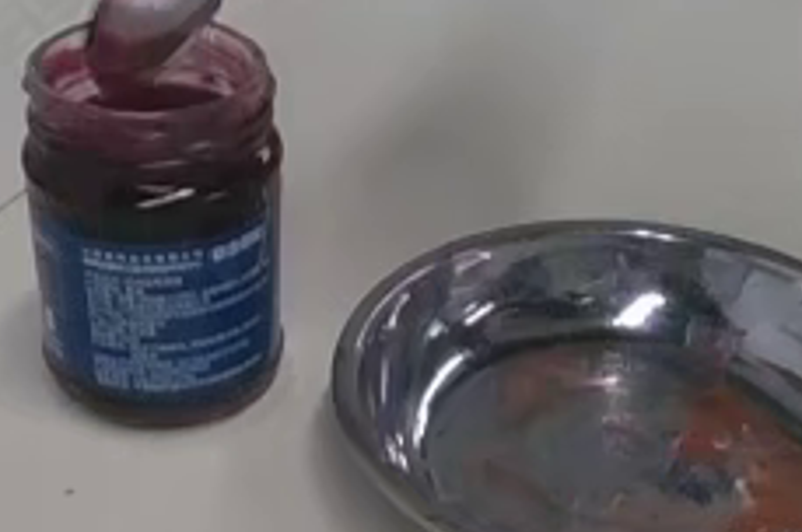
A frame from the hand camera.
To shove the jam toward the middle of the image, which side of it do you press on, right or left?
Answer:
left
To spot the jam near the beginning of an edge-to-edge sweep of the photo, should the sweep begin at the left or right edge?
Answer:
left
